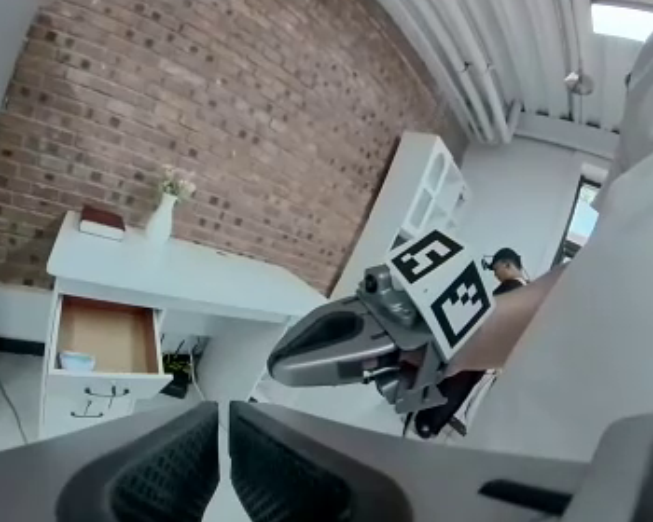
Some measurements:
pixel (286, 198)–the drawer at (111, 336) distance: 1.34m
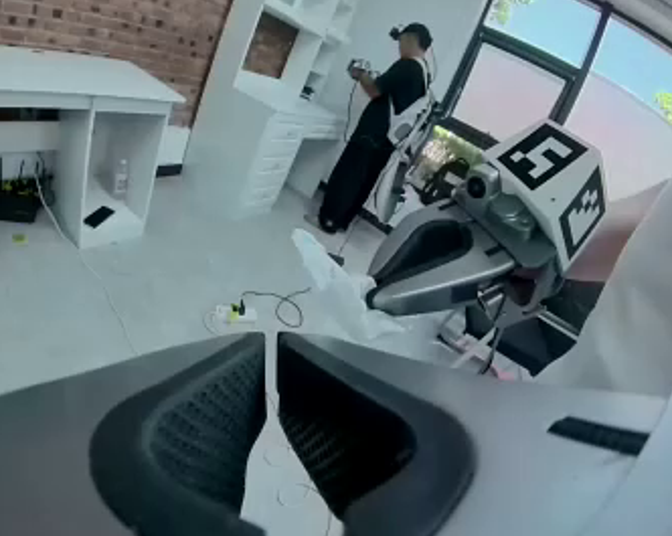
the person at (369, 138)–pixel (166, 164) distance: 1.58m
